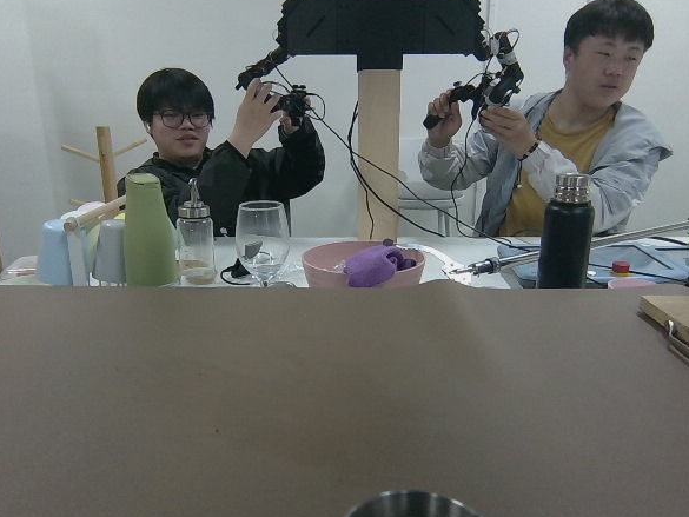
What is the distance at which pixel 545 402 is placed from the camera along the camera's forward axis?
43.9 centimetres

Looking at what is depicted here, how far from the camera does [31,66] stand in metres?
2.406

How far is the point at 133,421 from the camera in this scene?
0.412m

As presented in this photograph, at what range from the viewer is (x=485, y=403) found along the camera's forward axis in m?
0.437

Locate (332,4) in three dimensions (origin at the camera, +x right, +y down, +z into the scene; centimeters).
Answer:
(-2.5, -53.5, 116.1)

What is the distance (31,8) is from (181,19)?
25.48 inches

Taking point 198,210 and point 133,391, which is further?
point 198,210

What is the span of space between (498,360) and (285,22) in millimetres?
940

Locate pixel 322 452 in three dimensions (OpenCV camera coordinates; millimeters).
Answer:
(-15, 134, 376)

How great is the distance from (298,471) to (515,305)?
376 millimetres

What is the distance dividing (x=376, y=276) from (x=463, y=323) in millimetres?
189

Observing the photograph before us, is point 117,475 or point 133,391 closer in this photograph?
point 117,475

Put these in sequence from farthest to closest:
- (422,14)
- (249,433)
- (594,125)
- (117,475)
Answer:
(594,125)
(422,14)
(249,433)
(117,475)

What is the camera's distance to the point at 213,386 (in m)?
0.462

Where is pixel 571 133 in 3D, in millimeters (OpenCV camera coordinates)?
(629, -345, 1533)

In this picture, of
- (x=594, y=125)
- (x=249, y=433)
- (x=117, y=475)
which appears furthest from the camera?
(x=594, y=125)

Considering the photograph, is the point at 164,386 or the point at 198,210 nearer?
the point at 164,386

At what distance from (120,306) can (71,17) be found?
2.235 meters

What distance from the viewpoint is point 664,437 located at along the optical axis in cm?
39.4

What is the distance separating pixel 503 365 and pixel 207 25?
2307 mm

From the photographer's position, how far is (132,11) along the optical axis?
7.734ft

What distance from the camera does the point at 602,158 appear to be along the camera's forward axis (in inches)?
56.84

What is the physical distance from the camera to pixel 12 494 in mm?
334
